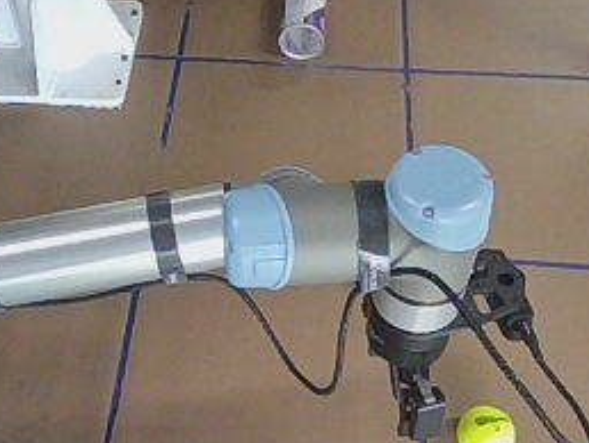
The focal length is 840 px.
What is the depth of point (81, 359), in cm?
113.3
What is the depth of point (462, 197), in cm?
57.8
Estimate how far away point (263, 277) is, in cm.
61.3
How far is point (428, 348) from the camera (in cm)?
71.5
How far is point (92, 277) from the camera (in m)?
0.735
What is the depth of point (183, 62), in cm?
147.9
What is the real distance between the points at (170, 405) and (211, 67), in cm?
64.4
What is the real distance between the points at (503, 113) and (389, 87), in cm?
19.4
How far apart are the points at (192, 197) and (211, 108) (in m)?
0.709
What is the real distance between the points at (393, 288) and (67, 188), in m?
0.775
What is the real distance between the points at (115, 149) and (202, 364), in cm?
41.8
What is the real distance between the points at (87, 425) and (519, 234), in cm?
68.3
